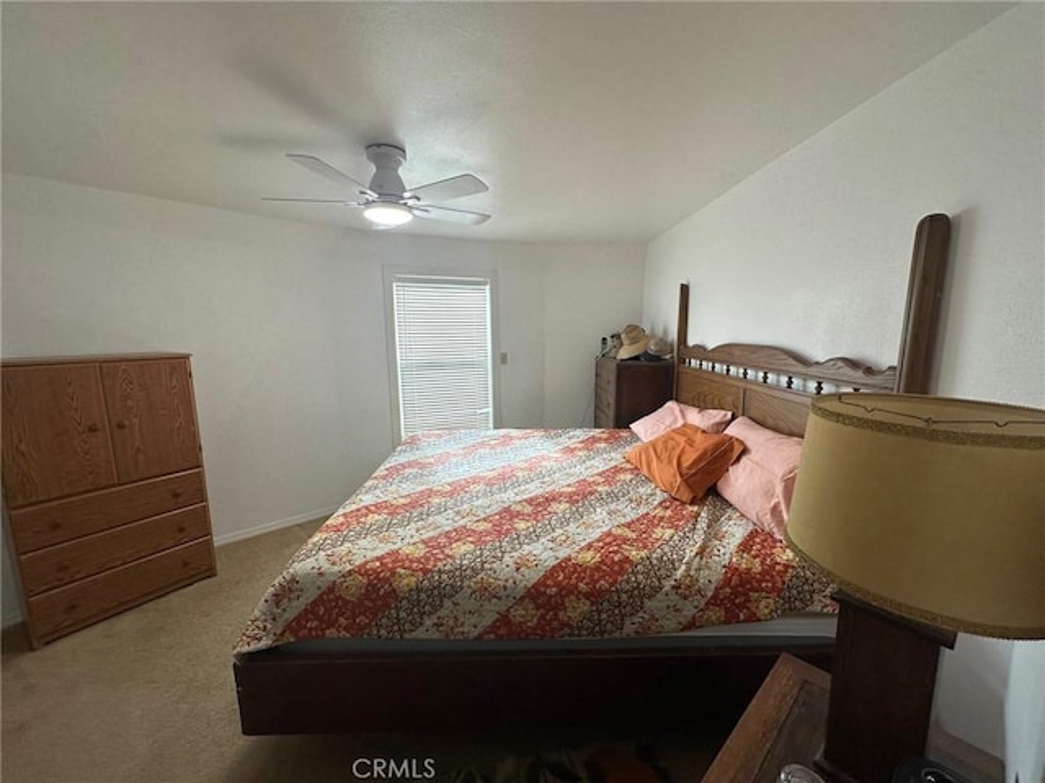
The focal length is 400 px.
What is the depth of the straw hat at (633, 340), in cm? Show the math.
Edge pixels: (631, 324), (631, 359)
Actual size ≈ 29.5 cm
Apparent size = 359 − 324 = 35 px
Distance from the camera = focal length × actual size / apparent size = 400 × 29.5 / 35 = 337.1 cm
